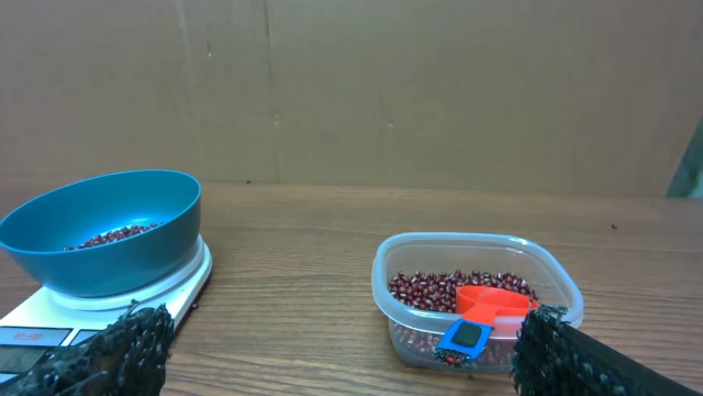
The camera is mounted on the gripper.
Check which of the spot at pixel 662,300 and the spot at pixel 571,69 is farther from the camera. the spot at pixel 571,69
Taking depth into account, what's the distance between the spot at pixel 303,32 and the spot at pixel 571,69 (mm)? around 404mm
What's the camera depth reading for the spot at pixel 303,32 (mm)? around 538mm
what depth is the spot at pixel 371,45 at
[mm] around 538mm
